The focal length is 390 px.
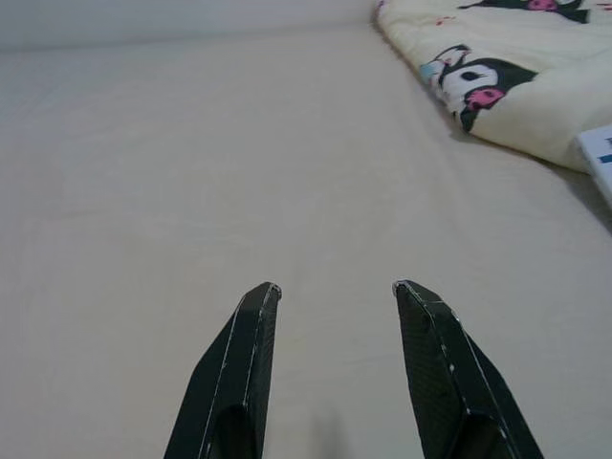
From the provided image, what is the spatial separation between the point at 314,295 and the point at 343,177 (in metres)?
0.161

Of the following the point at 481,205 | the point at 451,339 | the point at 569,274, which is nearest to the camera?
the point at 451,339

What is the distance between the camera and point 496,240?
1.121 feet

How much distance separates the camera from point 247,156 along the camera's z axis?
47.0 cm

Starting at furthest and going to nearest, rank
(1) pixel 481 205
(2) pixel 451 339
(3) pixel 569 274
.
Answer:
1. (1) pixel 481 205
2. (3) pixel 569 274
3. (2) pixel 451 339

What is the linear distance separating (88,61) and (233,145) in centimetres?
53.2

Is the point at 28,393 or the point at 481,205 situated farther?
the point at 481,205

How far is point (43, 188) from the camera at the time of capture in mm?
441

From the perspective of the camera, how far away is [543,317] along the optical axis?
282 mm

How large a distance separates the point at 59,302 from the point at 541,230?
1.359ft

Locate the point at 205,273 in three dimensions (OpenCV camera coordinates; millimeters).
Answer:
(-88, 38, 334)

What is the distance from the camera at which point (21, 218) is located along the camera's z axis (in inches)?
15.90

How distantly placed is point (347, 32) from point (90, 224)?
2.188ft

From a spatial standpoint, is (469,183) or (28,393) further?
(469,183)

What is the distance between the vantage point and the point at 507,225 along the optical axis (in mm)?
354

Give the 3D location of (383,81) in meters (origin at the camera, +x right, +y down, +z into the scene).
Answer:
(0.116, -0.231, 0.612)

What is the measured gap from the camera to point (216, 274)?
1.089 feet

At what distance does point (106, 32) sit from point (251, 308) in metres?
0.980

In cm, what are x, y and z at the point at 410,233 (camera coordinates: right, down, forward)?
(9.1, 0.4, 35.5)

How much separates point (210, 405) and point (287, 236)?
0.295 metres

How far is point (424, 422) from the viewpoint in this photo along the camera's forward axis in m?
0.085

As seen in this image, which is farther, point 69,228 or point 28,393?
point 69,228

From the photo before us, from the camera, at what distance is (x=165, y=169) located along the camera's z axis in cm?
45.7
